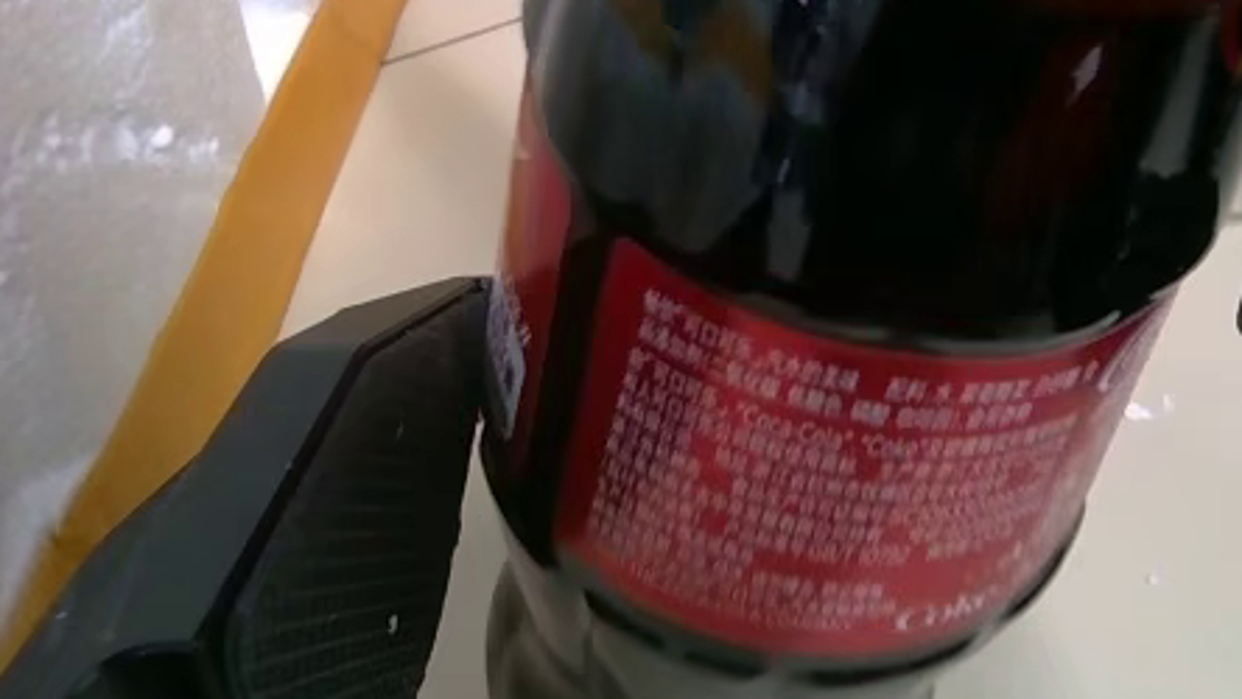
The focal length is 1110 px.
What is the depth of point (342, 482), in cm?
6.9
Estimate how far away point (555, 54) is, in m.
0.070
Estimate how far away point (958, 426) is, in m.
0.067
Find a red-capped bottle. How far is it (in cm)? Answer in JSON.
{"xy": [781, 359], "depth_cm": 6.4}
